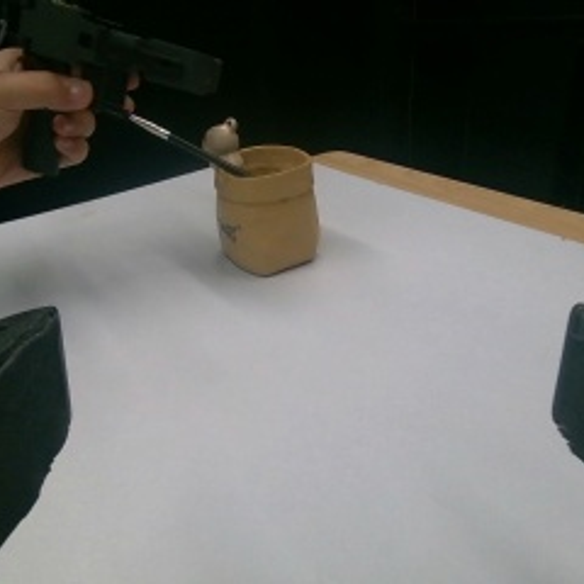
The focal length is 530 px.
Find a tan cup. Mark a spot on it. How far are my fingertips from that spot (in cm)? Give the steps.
Where the fingertips would meet: pixel (303, 322), depth ≈ 11.2 cm
Tan cup: pixel (268, 222), depth ≈ 37.2 cm
Ahead = object depth − fingertip depth = 37.2 − 11.2 = 26.0 cm
Right of the fingertips ≈ -0.4 cm
Down from the fingertips ≈ -5.5 cm
Distance = √(ahead² + right² + down²) = √(26.0² + (-0.4)² + (-5.5)²) = 26.6 cm
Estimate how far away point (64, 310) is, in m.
0.377
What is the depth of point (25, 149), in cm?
36.9
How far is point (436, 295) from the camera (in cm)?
34.6
